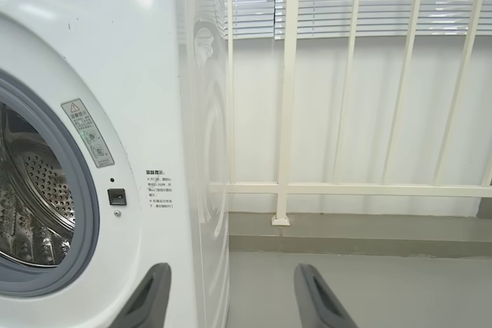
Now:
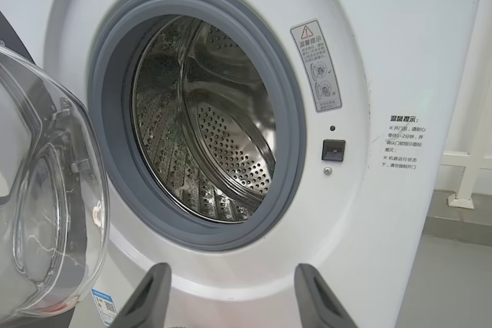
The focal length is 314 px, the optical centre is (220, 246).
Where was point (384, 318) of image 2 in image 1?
[188, 325]
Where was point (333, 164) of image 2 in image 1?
[120, 207]
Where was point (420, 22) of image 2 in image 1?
[147, 105]
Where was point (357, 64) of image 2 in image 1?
[115, 133]
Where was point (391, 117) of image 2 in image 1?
[146, 171]
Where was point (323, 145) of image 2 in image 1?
[108, 193]
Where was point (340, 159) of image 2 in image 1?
[124, 203]
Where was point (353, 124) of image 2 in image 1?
[126, 176]
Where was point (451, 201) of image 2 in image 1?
[273, 221]
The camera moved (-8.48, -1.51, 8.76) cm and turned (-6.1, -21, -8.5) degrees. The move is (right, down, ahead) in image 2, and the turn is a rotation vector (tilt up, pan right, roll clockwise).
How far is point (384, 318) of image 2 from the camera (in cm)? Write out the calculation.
Match in image 1: (188, 325)
Lens distortion: small
With the camera's turn undone = (188, 325) rotated by (6.1, 21, 8.5) degrees = (295, 295)
Parallax in x = 295 - 384 = -89 px
Pixels from centre = 295 - 220 = 75 px
Depth = (focal length * move right - pixels from centre * move ahead) / parallax = (314 * (-8.48) - 75 * 8.76) / (-89) = (-2662.72 - 657) / (-89) = -3319.72 / (-89) = 37.3 cm
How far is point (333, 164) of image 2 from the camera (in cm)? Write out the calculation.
Match in image 1: (120, 207)
Lens distortion: small
With the camera's turn undone = (120, 207) rotated by (6.1, 21, 8.5) degrees = (246, 169)
Parallax in x = 246 - 333 = -87 px
Pixels from centre = 246 - 220 = 26 px
Depth = (focal length * move right - pixels from centre * move ahead) / parallax = (314 * (-8.48) - 26 * 8.76) / (-87) = (-2662.72 - 227.76) / (-87) = -2890.48 / (-87) = 33.2 cm
